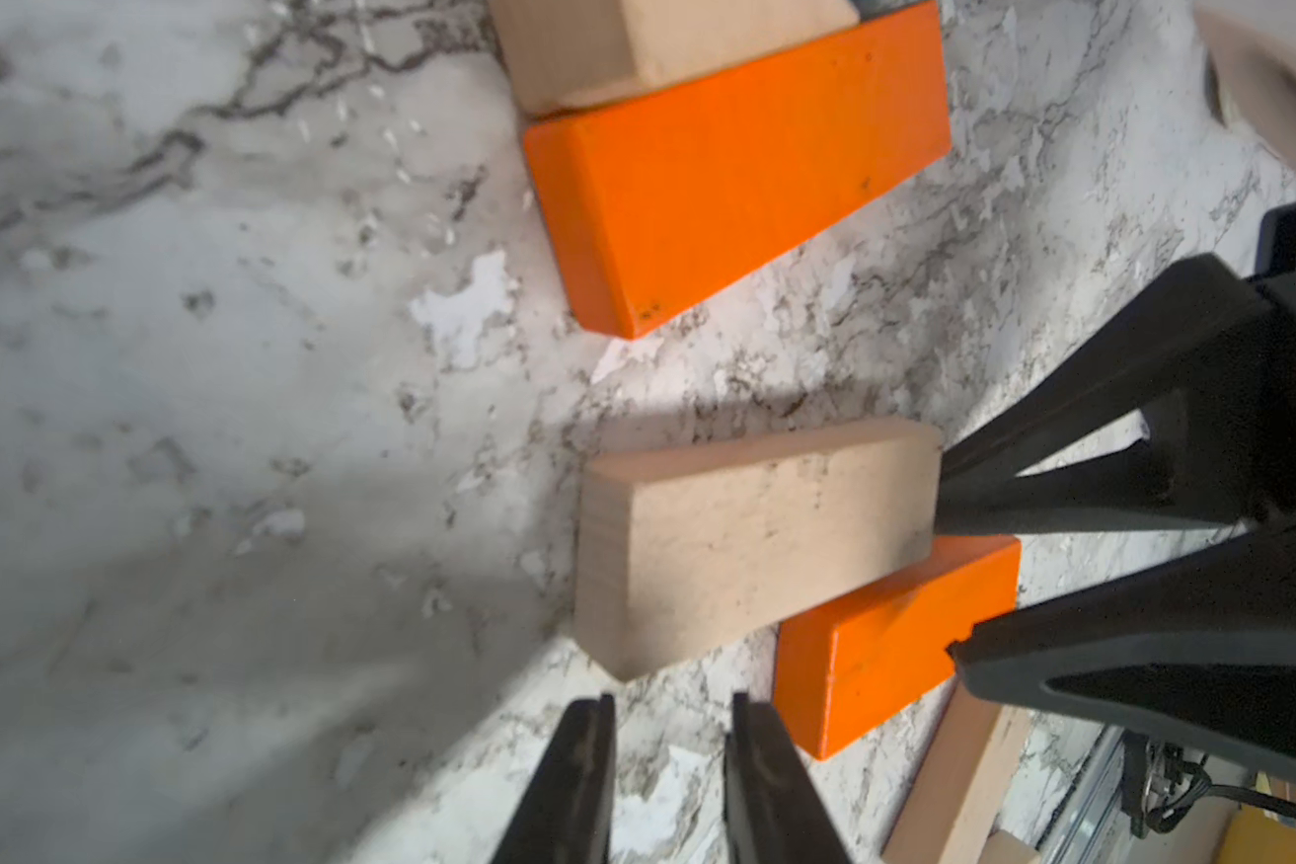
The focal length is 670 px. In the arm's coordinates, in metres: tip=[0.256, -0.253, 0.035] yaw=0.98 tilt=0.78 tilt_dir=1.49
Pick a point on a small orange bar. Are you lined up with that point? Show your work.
Small orange bar: at (691, 180)
Spot straight below the gripper: (619, 691)
Offset right in the image ≈ 0.008 m
Offset up in the image ≈ 0.072 m
Image right, in the arm's axes = (cos(yaw), sin(yaw)) = (cos(0.98), sin(0.98)) = (0.557, 0.830)
Image up, in the arm's axes = (-sin(yaw), cos(yaw)) = (-0.830, 0.557)
Move = offset right · image right + offset up · image up = 0.008 · (0.557, 0.830) + 0.072 · (-0.830, 0.557) = (-0.055, 0.047) m
Goal = tip + move = (0.256, -0.253) + (-0.055, 0.047) = (0.201, -0.206) m
Length of the move = √((-0.055)² + 0.047²) = 0.072 m
Lined up (within 0.02 m)? 0.072 ≥ 0.02, so no
